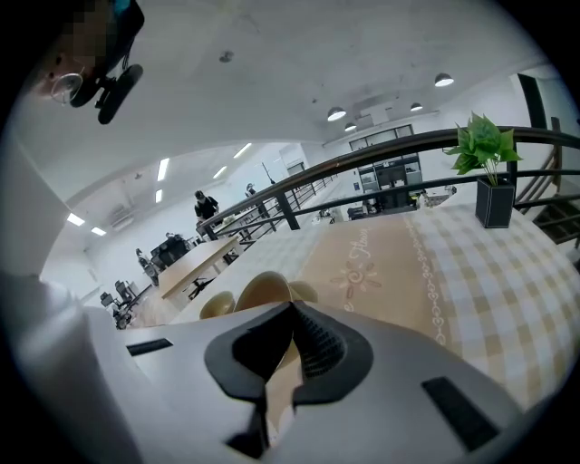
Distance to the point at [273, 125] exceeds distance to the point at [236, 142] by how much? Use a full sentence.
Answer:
The depth gap between the point at [236, 142] and the farther point at [273, 125] is 0.49 metres.
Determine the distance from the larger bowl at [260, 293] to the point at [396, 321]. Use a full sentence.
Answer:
In the real scene, the larger bowl at [260, 293] and the point at [396, 321] are separated by 0.22 metres, point to point.
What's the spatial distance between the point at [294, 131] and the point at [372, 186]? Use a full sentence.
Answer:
Measured point to point, the point at [294, 131] and the point at [372, 186] are 4.65 metres apart.
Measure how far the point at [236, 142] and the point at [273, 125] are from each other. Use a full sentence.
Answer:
The point at [236, 142] and the point at [273, 125] sit about 1.17 metres from each other.
